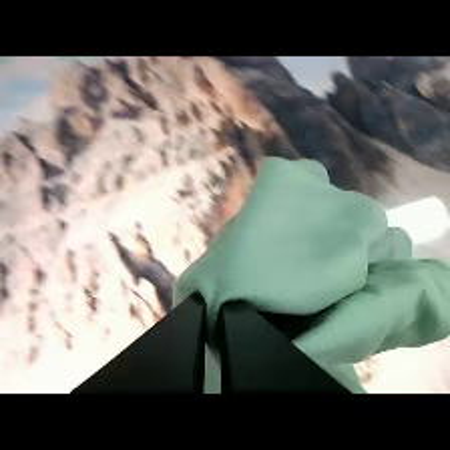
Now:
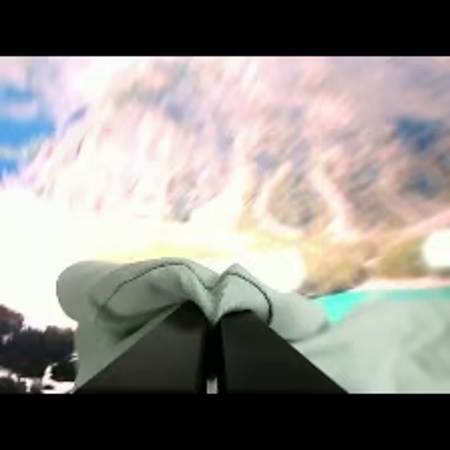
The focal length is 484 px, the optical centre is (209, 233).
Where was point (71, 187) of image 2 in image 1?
[138, 210]
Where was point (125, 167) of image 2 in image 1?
[188, 177]
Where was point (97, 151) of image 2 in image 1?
[157, 167]
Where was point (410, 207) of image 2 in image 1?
out of view
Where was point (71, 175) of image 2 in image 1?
[136, 198]
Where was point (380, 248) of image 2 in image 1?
out of view
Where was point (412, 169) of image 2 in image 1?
out of view
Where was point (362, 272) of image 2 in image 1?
out of view
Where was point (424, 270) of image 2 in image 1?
out of view
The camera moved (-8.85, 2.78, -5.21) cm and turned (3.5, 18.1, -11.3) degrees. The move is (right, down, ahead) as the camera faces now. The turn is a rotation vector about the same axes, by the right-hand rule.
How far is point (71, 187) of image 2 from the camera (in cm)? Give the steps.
Same point in image 1: (138, 210)
Lens distortion: small
Without the rotation = (138, 210) rotated by (-3.5, -18.1, 11.3) degrees = (-27, 208)
Disparity in x = -27 - 71 = -98 px
Pixels from centre = -27 - 209 = -236 px
Depth = (focal length * move right - pixels from centre * move ahead) / disparity = (484 * (-8.85) - (-236) * (-5.21)) / (-98) = (-4283.4 - 1229.56) / (-98) = -5512.96 / (-98) = 56.3 cm
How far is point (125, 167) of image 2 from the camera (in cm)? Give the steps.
Same point in image 1: (188, 177)
Lens distortion: small
Without the rotation = (188, 177) rotated by (-3.5, -18.1, 11.3) degrees = (38, 185)
Disparity in x = 38 - 125 = -87 px
Pixels from centre = 38 - 209 = -171 px
Depth = (focal length * move right - pixels from centre * move ahead) / disparity = (484 * (-8.85) - (-171) * (-5.21)) / (-87) = (-4283.4 - 890.91) / (-87) = -5174.31 / (-87) = 59.5 cm
